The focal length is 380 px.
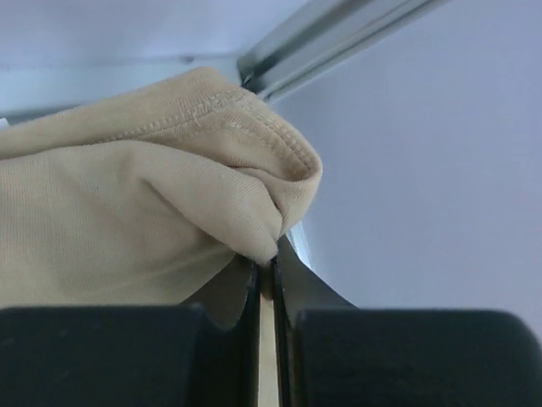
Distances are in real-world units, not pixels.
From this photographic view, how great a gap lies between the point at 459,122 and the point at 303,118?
10.3cm

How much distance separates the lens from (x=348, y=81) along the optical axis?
223mm

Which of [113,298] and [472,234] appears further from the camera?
[472,234]

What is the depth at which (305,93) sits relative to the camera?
249 mm

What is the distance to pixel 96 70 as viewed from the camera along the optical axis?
174mm

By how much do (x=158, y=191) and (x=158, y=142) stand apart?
0.059 ft

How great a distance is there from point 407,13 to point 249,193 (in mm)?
132

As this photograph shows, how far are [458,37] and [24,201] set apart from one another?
18.9 centimetres

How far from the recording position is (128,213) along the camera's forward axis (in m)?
0.131

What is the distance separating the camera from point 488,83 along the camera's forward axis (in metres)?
0.169

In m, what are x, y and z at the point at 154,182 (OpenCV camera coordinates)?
(-0.038, -0.007, 0.124)

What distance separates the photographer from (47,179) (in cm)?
12.2

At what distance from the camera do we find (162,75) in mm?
197

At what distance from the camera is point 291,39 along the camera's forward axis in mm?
223

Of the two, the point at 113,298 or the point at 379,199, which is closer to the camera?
the point at 113,298

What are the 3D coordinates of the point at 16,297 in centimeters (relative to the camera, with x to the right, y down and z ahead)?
(-8.3, 3.1, 12.4)

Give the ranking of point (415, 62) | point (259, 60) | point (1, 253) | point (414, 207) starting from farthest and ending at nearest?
1. point (259, 60)
2. point (414, 207)
3. point (415, 62)
4. point (1, 253)

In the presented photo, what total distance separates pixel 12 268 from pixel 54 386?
0.369 ft

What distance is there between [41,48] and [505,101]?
7.85 inches

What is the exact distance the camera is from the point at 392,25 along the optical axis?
19.0 centimetres

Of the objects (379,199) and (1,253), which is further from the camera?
(379,199)

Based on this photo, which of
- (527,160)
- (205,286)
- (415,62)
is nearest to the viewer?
(205,286)

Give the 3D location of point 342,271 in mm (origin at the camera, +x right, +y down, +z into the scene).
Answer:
(49, 47, 268)
